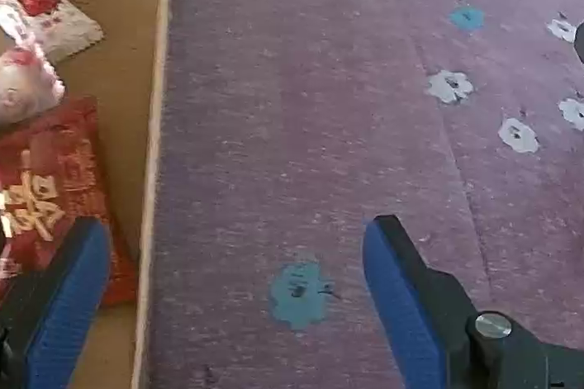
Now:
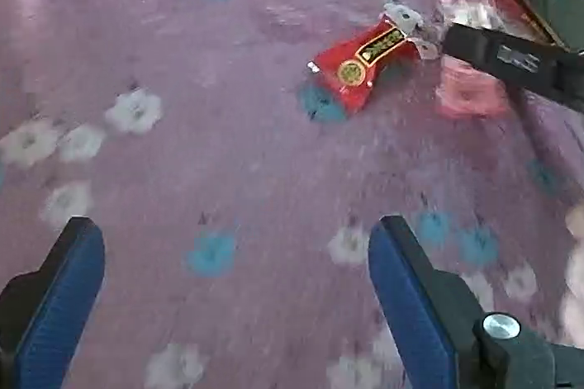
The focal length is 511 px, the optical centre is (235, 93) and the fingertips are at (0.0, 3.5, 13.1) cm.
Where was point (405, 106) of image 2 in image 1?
out of view
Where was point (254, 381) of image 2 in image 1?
[509, 102]
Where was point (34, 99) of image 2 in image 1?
out of view
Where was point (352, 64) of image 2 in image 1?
out of view
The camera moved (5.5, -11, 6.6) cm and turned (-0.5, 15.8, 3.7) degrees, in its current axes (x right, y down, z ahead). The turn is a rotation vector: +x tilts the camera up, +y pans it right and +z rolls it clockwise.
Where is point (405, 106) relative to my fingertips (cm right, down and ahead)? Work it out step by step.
Same point in image 1: out of view, so can't triangulate
Estimated depth ≈ 25.5 cm
Right of the camera ≈ 8.8 cm
Down from the camera ≈ 0.7 cm
Offset = (right, down, depth) − fingertips = (8.8, 0.7, 25.5) − (0.0, 3.5, 13.1) = (8.8, -2.8, 12.4) cm
Between the fingers? no
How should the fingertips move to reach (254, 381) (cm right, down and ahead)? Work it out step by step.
Same point in image 1: (509, 102)
Lens distortion: too large to triangulate
Estimated depth ≈ 16.6 cm
Right of the camera ≈ 0.7 cm
Down from the camera ≈ 10.6 cm
Offset = (right, down, depth) − fingertips = (0.7, 10.6, 16.6) − (0.0, 3.5, 13.1) = (0.7, 7.1, 3.5) cm
Between the fingers? no
